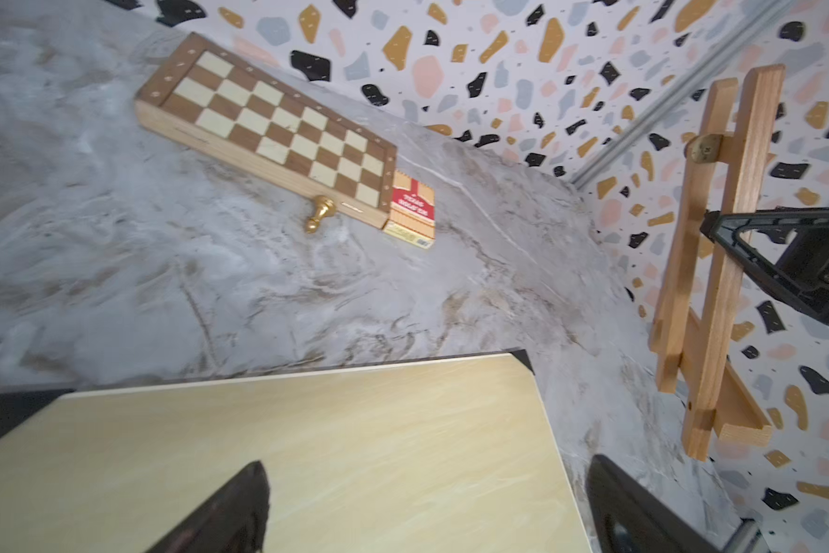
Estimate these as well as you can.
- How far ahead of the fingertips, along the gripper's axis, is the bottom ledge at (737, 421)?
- 11.3cm along the approach axis.
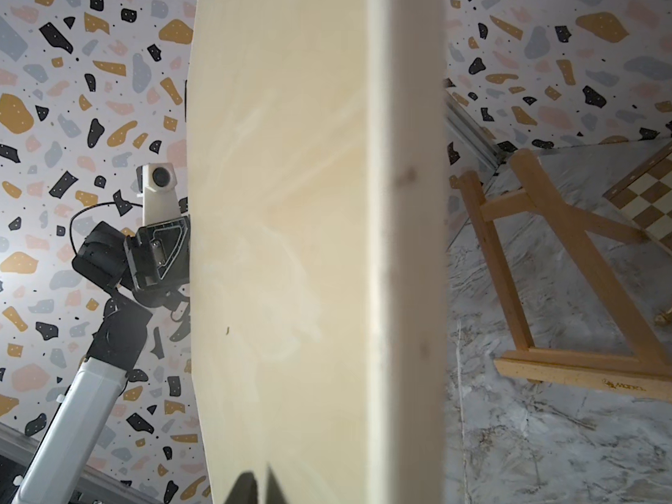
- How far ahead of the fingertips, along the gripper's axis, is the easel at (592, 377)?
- 26.6cm along the approach axis.
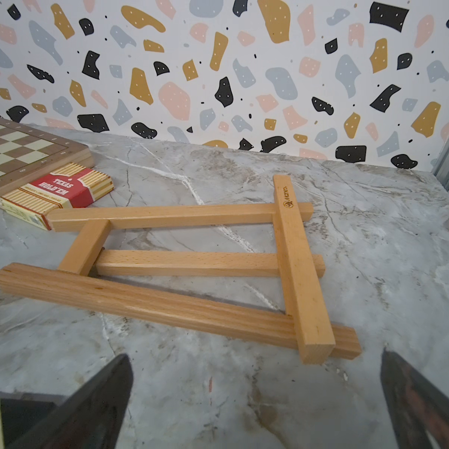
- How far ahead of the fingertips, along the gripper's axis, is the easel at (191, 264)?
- 13.3cm along the approach axis.
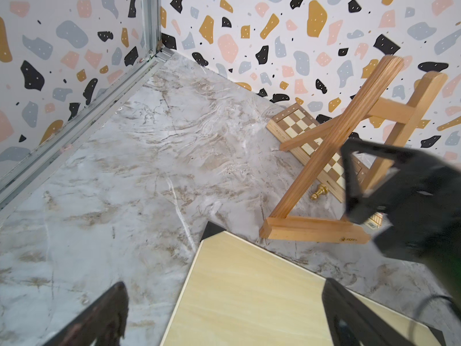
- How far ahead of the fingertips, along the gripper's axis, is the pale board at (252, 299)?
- 11.9cm along the approach axis.
